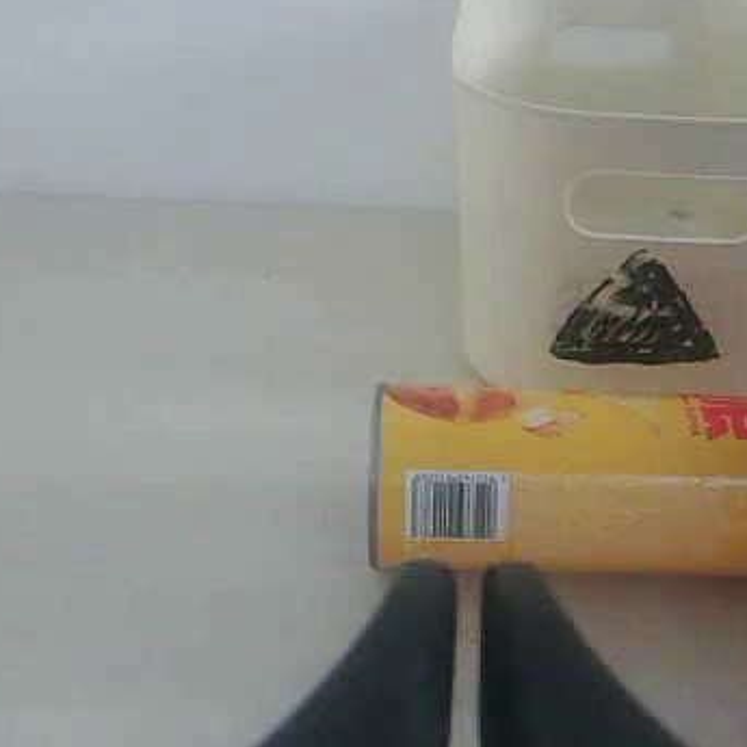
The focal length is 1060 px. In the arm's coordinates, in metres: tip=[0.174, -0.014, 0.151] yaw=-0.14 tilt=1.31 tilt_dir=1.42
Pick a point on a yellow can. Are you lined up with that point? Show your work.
Yellow can: pixel (639, 483)
Spot straight below the gripper: below the picture
Gap right in the picture ≈ 0.054 m
Gap up in the picture ≈ 0.179 m
Picture right, in the arm's axes = (cos(yaw), sin(yaw)) = (cos(-0.14), sin(-0.14)) = (0.990, -0.140)
Picture up, in the arm's axes = (-sin(yaw), cos(yaw)) = (0.140, 0.990)
Move = gap right × picture right + gap up × picture up = 0.054 × (0.990, -0.140) + 0.179 × (0.140, 0.990) = (0.079, 0.170) m
New position = tip + move = (0.174, -0.014) + (0.079, 0.170) = (0.253, 0.156) m
Distance to move = √(0.079² + 0.170²) = 0.187 m
Lined up (within 0.02 m)? 0.187 ≥ 0.02, so no
